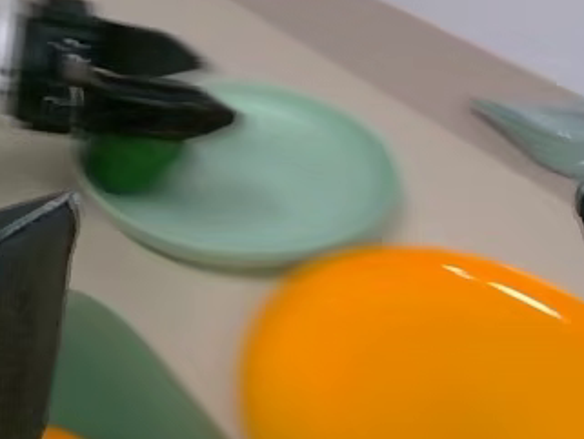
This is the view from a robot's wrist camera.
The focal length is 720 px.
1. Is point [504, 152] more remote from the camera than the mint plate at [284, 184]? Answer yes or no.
Yes
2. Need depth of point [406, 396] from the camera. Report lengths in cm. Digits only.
32
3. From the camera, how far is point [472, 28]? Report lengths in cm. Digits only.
71
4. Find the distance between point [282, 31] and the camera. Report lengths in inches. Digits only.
28
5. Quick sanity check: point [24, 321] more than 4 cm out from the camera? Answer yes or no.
Yes
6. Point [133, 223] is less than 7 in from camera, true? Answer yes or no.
No
